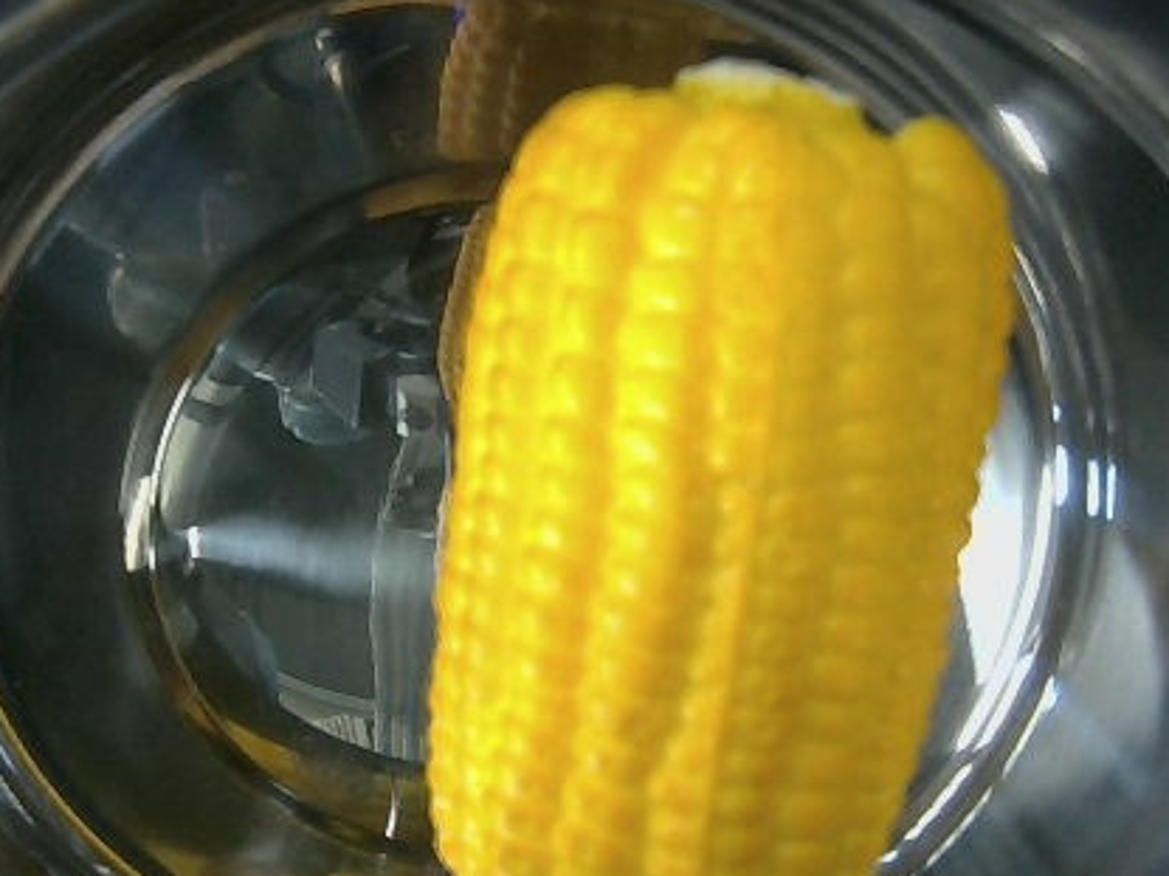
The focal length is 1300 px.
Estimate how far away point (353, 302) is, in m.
0.21
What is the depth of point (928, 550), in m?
0.12
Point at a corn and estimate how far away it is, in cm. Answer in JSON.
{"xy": [742, 299], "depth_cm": 10.9}
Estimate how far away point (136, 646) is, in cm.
22.2
